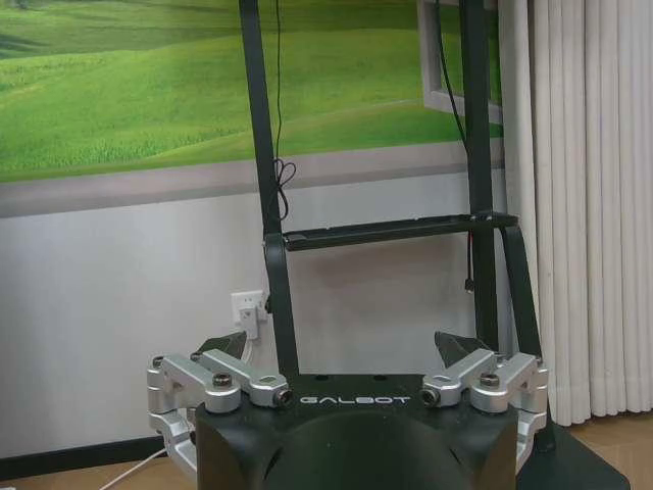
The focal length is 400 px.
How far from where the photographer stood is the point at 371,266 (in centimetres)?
107.4

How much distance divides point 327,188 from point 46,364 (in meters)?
0.858

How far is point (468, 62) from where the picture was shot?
3.044ft

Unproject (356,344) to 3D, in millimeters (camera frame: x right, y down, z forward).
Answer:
(96, 266, 1096)

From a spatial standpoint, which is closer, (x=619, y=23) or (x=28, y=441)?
(x=619, y=23)

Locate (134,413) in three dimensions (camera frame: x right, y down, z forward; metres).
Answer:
(-0.502, 0.445, 1.060)

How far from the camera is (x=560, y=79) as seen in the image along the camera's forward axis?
0.924 meters

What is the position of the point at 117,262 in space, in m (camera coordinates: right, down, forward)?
(-0.517, 0.038, 1.008)

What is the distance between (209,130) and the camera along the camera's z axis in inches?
39.00

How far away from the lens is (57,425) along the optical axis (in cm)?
104.4

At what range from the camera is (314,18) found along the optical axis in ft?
3.223

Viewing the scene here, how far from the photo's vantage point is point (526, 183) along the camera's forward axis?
957 mm

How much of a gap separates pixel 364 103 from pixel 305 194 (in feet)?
0.910

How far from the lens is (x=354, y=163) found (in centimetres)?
103.6

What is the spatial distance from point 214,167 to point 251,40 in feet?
1.026

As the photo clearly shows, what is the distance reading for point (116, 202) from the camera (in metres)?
0.989

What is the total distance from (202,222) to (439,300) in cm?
67.0

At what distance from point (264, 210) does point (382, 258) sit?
36.1cm

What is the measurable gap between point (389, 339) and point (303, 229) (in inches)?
15.26

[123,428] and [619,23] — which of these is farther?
[123,428]

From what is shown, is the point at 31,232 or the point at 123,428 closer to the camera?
the point at 31,232
